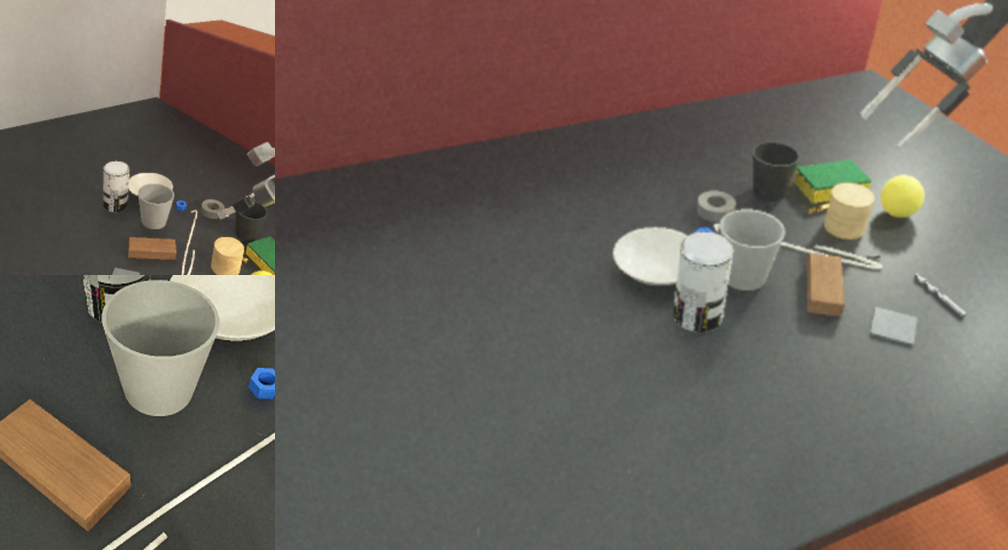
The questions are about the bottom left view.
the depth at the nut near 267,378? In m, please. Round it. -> 0.41
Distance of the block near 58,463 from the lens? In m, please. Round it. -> 0.34
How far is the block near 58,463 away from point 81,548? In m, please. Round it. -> 0.06
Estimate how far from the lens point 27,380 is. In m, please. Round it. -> 0.42
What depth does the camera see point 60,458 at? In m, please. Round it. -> 0.34
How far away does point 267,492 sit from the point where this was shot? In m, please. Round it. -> 0.35
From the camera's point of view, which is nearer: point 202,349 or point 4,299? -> point 202,349
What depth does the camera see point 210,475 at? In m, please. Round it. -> 0.35
